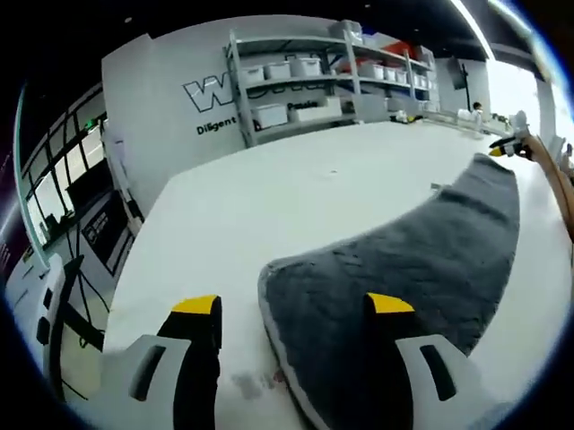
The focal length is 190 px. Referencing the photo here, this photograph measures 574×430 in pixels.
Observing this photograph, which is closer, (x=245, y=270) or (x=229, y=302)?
(x=229, y=302)

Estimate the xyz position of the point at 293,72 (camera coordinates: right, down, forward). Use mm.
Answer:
(32, -1716, 1820)

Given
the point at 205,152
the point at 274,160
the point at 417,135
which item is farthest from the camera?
the point at 205,152

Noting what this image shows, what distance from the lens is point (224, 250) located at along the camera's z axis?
249 millimetres

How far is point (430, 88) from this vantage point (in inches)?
105.59

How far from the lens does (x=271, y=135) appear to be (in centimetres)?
240.0

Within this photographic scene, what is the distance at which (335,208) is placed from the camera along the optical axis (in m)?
0.291

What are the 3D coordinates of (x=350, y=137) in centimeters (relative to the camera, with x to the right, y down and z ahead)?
(25.3, -33.2, 74.2)

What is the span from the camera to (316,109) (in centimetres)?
216.9

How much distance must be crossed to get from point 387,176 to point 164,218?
1.694 feet

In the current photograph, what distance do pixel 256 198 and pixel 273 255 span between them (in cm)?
17.5

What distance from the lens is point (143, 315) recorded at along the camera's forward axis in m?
0.158

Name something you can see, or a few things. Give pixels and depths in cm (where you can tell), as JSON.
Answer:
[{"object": "white wall", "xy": [161, 90], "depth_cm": 155.9}, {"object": "broad white table", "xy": [269, 206], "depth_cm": 33.4}, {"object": "ceiling light strip", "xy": [473, 25]}]

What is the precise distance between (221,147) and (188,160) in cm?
46.6

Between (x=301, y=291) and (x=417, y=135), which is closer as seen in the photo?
(x=301, y=291)

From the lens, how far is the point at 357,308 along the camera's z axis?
0.136 m

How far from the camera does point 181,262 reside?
0.241m

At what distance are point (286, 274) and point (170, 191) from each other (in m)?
0.603
